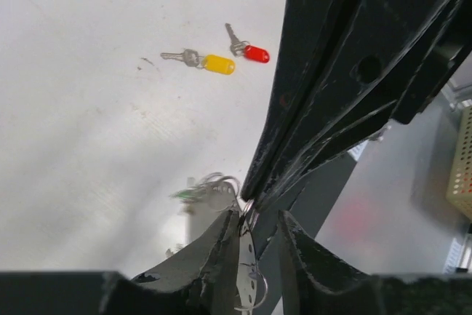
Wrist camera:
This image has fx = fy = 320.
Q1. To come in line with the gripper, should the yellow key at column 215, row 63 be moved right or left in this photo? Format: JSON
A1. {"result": "right"}

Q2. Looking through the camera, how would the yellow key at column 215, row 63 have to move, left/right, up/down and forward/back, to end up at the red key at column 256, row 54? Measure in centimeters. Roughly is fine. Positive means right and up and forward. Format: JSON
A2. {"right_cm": 6, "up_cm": 3, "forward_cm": 3}

